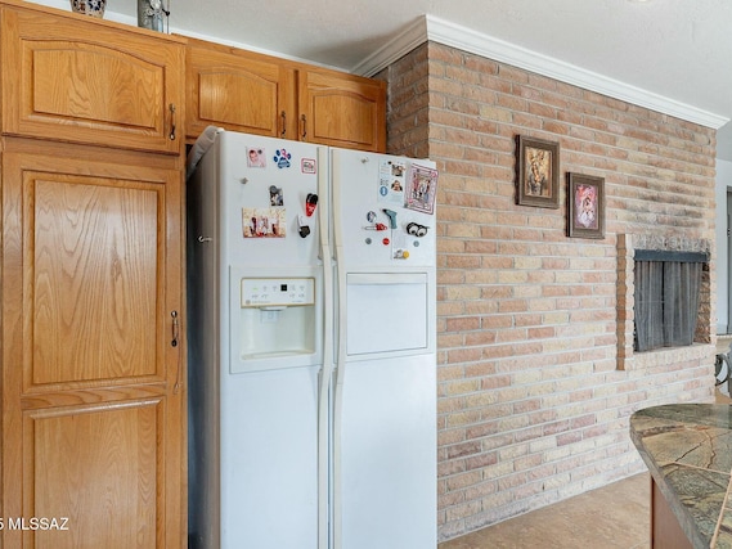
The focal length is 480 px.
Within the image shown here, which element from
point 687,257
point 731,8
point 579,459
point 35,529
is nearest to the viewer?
point 35,529

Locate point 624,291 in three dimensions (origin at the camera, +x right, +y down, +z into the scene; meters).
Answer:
(1.65, 0.11, 3.05)

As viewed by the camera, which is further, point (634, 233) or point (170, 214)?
point (634, 233)

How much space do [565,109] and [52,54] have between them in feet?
8.33

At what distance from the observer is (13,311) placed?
1.58 meters

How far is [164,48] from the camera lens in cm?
182

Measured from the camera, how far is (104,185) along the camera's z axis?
5.66ft

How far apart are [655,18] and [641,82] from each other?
2.95 feet

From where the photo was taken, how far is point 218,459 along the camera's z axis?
1646 millimetres

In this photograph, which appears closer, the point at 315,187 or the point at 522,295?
the point at 315,187

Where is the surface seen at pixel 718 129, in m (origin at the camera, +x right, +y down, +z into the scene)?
(2.88, -1.19, 3.91)

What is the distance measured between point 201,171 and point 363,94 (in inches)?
39.8

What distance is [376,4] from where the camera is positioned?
6.88 ft

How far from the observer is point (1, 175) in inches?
62.2

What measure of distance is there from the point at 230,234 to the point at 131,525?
112 cm

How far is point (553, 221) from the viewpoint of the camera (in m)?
2.78

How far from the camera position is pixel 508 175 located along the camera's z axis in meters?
2.58

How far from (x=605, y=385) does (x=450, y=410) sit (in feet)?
4.17

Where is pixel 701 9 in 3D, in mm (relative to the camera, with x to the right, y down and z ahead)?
(1492, -1178, 2127)

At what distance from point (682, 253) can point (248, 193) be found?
3.28 m

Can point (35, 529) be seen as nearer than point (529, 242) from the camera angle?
Yes

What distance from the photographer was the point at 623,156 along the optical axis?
313 cm

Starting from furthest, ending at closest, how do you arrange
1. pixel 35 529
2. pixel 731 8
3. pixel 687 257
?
pixel 687 257
pixel 731 8
pixel 35 529
